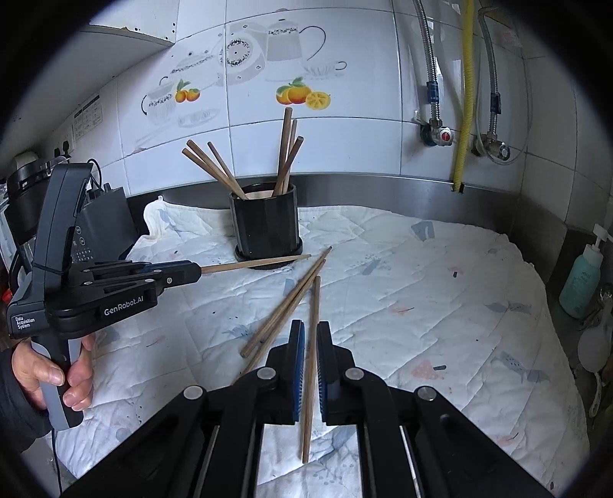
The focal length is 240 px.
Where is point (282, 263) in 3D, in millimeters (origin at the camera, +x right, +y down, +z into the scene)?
(-39, -2, 369)

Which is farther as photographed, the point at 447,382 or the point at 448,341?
the point at 448,341

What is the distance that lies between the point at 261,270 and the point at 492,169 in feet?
1.689

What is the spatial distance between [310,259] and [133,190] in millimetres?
515

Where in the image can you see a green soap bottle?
[581,284]

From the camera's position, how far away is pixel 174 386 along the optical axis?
0.182 meters

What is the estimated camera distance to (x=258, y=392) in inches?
2.64

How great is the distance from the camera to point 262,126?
38.7 cm

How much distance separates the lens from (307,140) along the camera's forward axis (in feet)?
1.302

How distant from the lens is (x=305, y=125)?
38.1 cm

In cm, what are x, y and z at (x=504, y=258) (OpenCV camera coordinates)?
(35.4, -1.2, 31.6)

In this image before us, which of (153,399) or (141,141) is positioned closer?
(153,399)

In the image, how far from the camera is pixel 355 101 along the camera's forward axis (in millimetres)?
346

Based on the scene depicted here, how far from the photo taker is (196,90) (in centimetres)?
34.4

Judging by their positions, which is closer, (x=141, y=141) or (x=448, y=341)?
(x=448, y=341)

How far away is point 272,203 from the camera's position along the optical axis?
1.016ft

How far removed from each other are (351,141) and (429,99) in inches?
6.86

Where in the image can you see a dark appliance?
(104, 226)

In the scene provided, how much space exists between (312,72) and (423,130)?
0.228 meters
